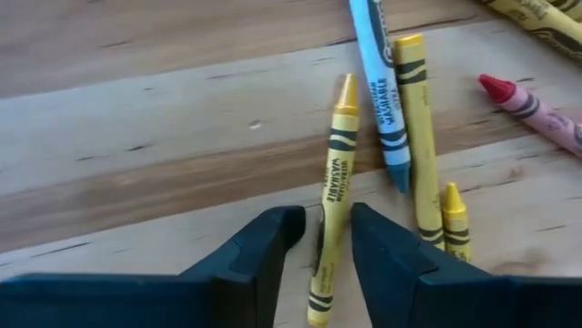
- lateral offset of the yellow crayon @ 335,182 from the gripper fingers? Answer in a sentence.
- To line the gripper up with the yellow crayon @ 335,182, it needs to move 0.4 cm right.
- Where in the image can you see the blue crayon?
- 382,87
